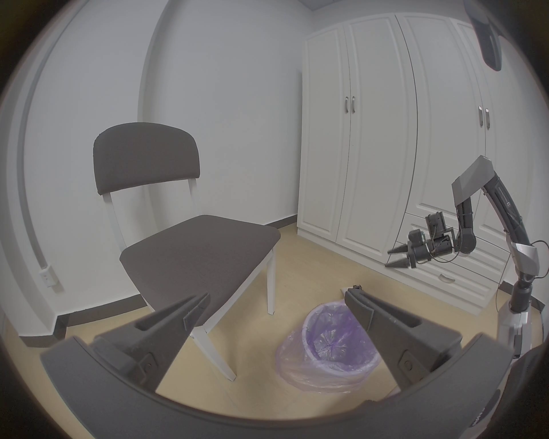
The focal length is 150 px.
point (303, 259) to point (265, 261) depth separation = 62 centimeters
d(point (285, 349), point (370, 229)) = 84 centimeters
line length point (282, 214) to point (301, 240) = 34 centimeters
